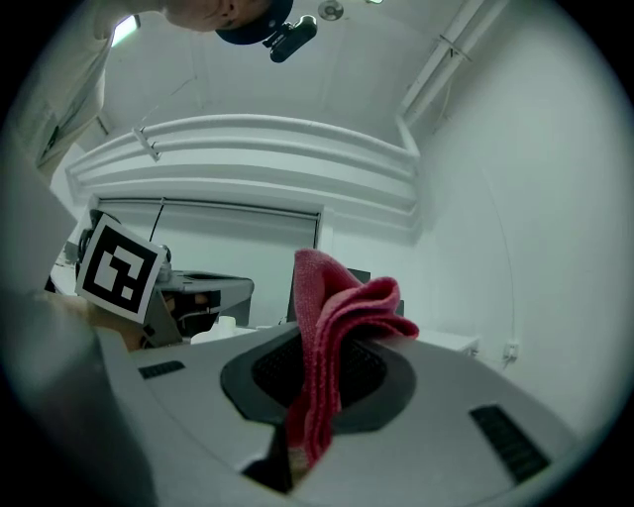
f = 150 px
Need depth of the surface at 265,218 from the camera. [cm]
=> Approximately 135.9 centimetres
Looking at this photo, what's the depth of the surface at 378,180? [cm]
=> Approximately 130.4 centimetres
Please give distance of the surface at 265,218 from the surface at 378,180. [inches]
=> Approximately 44.6 inches
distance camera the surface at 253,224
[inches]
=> Approximately 52.3 inches
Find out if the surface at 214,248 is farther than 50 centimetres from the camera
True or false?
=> True
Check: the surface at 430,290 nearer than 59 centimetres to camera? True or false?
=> False
